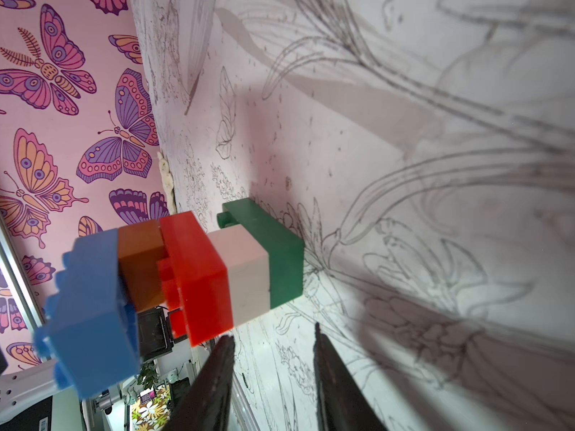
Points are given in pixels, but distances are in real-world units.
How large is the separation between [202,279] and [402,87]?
0.285 ft

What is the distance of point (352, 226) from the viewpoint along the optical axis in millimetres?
88

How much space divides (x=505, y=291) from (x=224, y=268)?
3.27 inches

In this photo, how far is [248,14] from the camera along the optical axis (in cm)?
11.5

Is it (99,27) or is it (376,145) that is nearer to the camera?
(376,145)

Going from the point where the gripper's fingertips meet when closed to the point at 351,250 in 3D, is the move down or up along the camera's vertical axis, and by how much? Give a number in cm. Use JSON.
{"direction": "up", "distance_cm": 3.7}

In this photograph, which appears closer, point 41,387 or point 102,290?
point 102,290

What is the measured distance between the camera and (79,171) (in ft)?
1.941

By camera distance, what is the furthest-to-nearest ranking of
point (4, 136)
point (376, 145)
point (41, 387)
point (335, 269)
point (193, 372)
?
point (193, 372) > point (4, 136) > point (41, 387) > point (335, 269) > point (376, 145)

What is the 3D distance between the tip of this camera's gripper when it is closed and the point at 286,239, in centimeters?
4.4

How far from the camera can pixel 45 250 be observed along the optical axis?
1.947ft

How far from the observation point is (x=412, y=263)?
0.071 metres

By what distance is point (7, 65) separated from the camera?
480mm

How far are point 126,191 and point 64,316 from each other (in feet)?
2.320

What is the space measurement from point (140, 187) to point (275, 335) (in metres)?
0.672

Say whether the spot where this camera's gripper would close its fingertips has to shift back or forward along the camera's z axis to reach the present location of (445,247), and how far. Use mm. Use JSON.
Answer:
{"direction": "back", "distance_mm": 33}

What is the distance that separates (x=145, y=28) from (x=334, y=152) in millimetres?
511

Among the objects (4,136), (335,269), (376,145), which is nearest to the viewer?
(376,145)

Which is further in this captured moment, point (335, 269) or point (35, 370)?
point (35, 370)

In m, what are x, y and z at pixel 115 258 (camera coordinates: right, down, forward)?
(-0.076, 0.018, 0.102)

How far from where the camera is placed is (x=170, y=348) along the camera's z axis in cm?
47.9

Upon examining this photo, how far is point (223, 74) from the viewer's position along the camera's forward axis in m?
0.155

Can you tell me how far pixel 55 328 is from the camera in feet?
0.235

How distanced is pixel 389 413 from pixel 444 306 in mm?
53

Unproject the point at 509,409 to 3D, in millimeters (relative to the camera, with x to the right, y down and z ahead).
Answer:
(50, 41, 59)

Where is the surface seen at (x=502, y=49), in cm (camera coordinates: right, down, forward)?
(3.9, -2.8, 4.6)

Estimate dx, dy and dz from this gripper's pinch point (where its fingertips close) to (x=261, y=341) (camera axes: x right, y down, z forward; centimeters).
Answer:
(-1.7, 5.0, 11.0)
